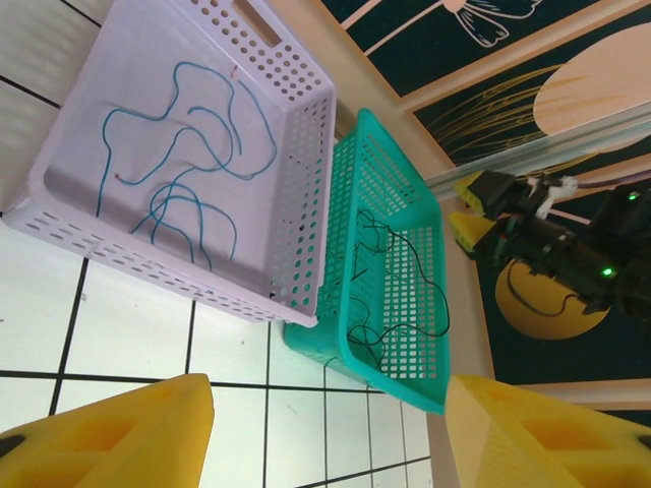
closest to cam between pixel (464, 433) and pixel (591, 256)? Pixel (464, 433)
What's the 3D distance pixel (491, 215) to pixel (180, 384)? 43.5 centimetres
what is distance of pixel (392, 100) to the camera 64.7 centimetres
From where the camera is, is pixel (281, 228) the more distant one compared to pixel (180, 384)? Yep
